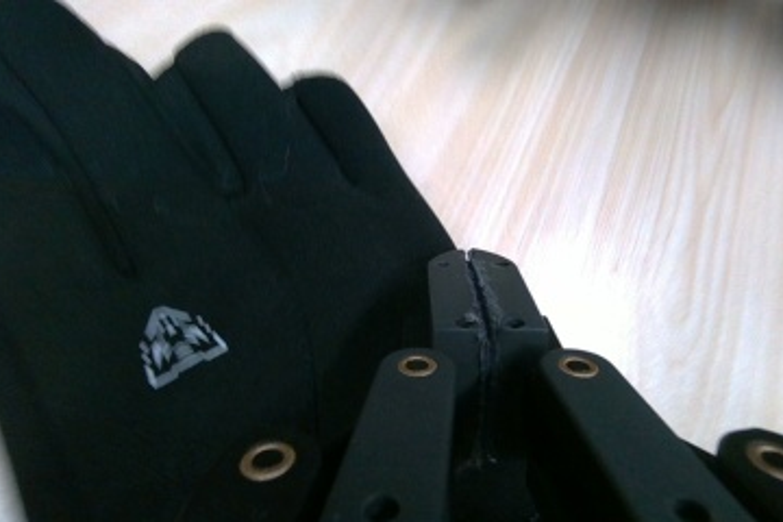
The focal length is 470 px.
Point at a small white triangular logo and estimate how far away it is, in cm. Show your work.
Position in the image: (181, 342)
Edge pixels: (156, 307), (189, 367)
Apparent size = √((189 - 156)² + (367 - 307)²) = 68 px
Actual size ≈ 1.4 cm
Depth = focal length · actual size / apparent size = 470 · 1.4 / 68 = 9.7 cm
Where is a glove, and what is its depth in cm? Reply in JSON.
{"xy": [207, 233], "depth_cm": 10.9}
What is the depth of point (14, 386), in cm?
8.4
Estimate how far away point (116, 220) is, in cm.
10.4
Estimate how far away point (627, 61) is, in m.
0.209
